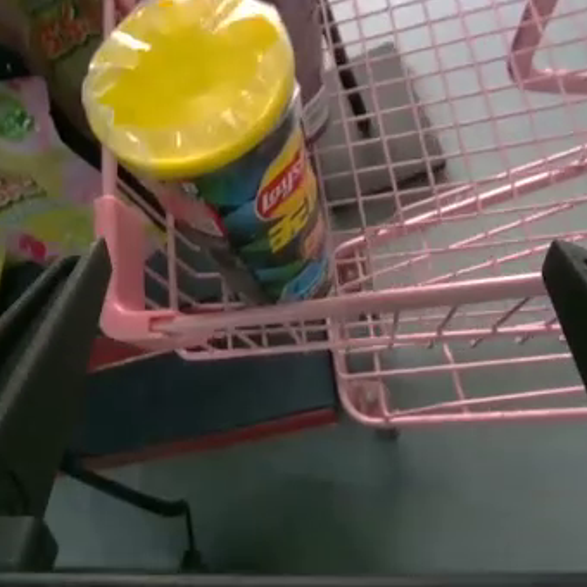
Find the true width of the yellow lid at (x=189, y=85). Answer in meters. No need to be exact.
0.07 m

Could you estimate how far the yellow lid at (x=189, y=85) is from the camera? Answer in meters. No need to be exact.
0.18 m

